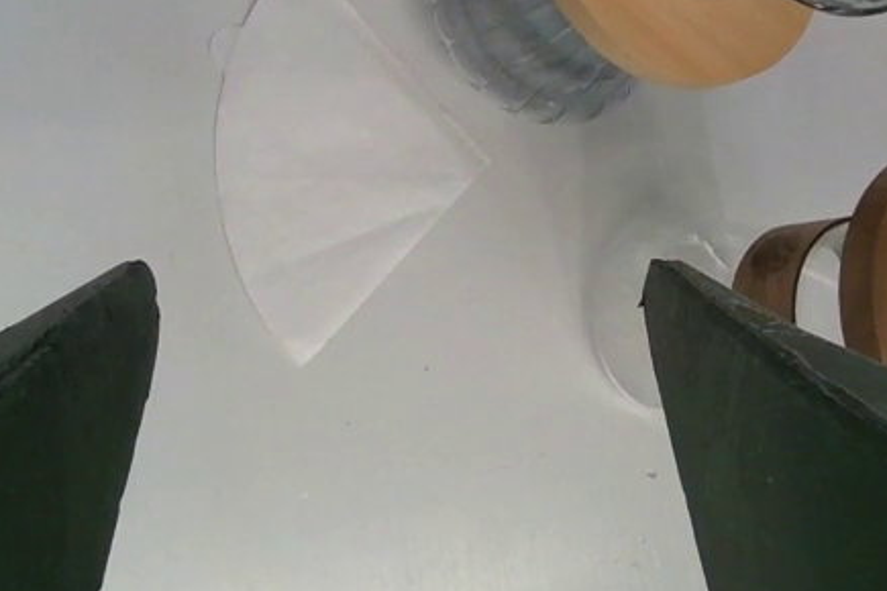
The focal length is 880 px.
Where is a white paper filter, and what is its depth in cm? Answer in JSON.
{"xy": [349, 164], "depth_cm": 34.7}
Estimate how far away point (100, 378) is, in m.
0.120
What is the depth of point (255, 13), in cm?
34.0
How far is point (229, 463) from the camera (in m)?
0.312
